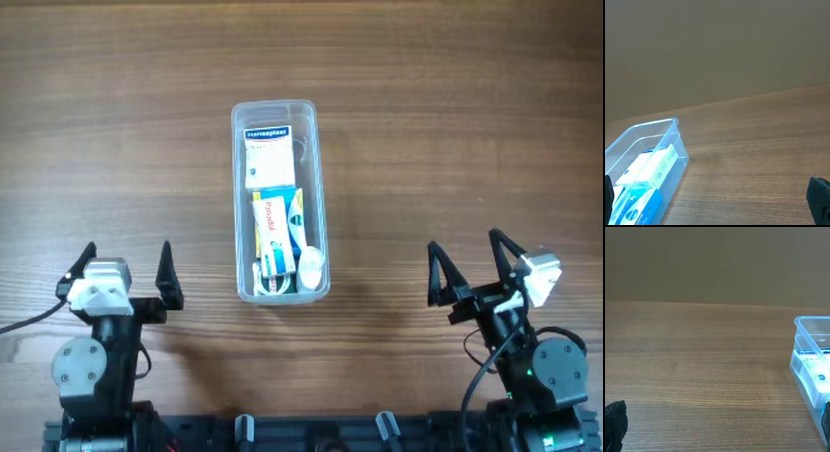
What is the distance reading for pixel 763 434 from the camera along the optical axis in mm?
265

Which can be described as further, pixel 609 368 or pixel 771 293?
pixel 771 293

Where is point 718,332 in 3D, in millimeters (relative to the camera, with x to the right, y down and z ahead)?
(3, -17, 483)

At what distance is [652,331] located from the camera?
480mm

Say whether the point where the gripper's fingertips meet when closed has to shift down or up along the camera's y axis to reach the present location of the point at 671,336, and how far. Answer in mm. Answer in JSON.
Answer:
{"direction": "up", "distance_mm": 40}

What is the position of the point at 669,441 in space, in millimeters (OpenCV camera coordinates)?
(-60, 128, 255)

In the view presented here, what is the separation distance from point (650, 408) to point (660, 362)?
107mm

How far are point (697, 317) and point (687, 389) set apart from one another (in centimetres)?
25.3

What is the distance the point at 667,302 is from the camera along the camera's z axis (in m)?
0.621

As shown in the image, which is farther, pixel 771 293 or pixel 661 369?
pixel 771 293

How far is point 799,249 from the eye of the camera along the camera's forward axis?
0.524 m

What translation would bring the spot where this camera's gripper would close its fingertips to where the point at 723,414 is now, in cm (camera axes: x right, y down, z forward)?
(0.6, 7.4, 19.5)

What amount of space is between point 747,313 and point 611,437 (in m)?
0.518

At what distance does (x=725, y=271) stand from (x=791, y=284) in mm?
197

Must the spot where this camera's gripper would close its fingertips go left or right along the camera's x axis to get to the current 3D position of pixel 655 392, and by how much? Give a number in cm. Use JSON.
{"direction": "left", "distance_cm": 10.0}

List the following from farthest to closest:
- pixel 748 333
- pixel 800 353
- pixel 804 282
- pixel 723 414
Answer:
pixel 804 282, pixel 748 333, pixel 800 353, pixel 723 414

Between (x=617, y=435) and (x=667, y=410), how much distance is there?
216 millimetres

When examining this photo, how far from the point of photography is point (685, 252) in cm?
54.0

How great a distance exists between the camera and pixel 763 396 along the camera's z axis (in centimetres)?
31.9

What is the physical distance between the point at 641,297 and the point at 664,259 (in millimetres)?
138

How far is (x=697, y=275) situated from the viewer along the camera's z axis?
57.3cm

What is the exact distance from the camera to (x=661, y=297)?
612mm

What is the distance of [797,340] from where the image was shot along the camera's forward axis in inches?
13.47

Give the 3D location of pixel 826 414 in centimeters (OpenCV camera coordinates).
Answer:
(5.0, 3.5, 9.0)

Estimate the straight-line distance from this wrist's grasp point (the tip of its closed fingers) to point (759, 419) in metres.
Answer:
0.213

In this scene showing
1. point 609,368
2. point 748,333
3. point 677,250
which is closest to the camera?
point 609,368

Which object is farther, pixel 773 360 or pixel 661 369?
pixel 773 360
